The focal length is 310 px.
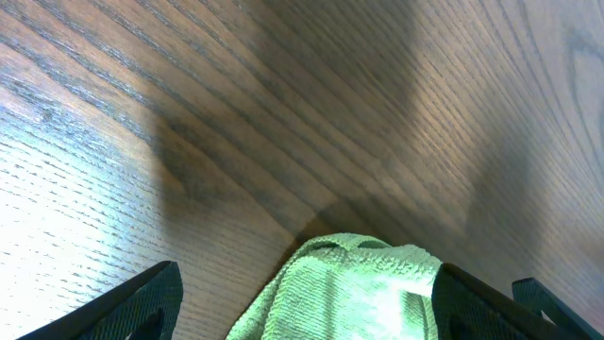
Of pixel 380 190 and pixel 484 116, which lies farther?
pixel 484 116

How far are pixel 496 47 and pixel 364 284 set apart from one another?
0.187 metres

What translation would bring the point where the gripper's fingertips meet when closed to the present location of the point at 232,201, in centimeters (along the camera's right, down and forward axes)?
(-3.5, -1.8, 5.9)

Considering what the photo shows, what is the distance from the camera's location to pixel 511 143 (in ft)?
0.793

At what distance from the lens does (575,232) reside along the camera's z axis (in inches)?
12.35

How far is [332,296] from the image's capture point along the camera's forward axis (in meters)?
0.176

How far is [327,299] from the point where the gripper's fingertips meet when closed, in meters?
0.091

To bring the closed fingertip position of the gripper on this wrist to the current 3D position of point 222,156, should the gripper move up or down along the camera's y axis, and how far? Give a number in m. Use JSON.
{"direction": "up", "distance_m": 0.041}

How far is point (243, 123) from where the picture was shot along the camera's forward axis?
5.88 inches

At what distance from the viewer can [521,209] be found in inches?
10.41

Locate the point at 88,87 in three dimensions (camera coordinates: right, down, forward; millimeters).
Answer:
(-86, -33, 121)

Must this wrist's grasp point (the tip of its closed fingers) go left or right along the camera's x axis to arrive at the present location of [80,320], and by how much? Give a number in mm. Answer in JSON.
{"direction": "left", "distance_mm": 44}

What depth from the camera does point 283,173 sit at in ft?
0.535

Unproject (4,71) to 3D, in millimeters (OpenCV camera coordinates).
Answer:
(-109, -36, 110)

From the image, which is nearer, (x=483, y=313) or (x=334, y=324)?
(x=483, y=313)

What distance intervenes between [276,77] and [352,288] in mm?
125

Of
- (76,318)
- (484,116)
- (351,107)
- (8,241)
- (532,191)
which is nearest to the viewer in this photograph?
(76,318)

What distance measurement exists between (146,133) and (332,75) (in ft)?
0.317

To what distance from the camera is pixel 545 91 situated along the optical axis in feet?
0.813

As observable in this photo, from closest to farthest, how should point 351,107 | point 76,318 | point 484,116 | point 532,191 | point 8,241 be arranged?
point 76,318
point 8,241
point 351,107
point 484,116
point 532,191

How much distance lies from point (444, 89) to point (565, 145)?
0.166 m

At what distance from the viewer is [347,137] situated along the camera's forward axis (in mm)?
176

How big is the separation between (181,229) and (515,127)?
25.2 centimetres

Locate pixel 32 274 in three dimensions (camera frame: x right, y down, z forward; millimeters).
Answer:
(-111, 43, 124)

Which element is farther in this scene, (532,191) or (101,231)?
(532,191)

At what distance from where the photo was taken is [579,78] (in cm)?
26.6
